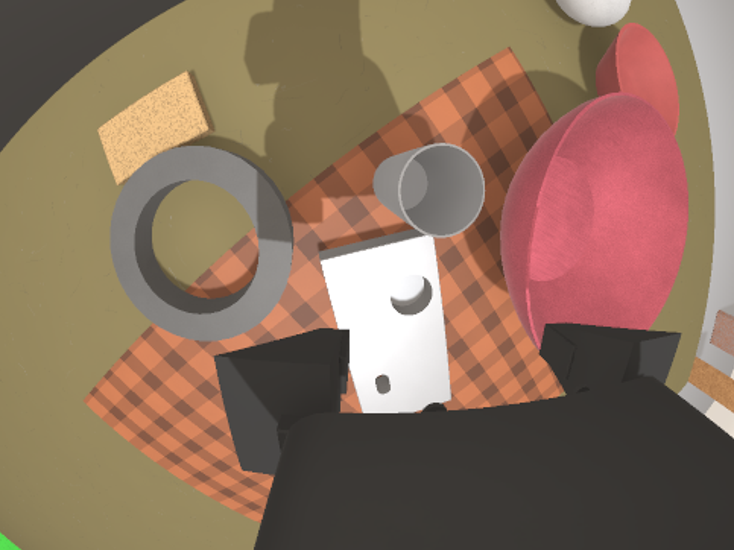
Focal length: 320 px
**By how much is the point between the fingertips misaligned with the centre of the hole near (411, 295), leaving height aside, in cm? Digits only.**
2.2

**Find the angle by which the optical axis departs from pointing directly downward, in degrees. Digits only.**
21

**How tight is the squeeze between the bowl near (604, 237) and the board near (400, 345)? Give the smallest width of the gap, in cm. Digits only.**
3.9

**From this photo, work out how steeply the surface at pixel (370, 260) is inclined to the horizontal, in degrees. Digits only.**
0

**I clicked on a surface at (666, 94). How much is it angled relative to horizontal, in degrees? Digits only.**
61

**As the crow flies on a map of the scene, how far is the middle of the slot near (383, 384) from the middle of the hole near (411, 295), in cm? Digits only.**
6.7

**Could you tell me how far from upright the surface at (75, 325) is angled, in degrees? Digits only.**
90

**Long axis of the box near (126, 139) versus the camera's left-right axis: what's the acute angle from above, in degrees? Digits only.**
22

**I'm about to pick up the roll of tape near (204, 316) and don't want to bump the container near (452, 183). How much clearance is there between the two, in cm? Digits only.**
5.1

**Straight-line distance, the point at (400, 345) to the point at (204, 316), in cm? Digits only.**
12.2

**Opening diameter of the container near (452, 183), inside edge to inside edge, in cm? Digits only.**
3.9

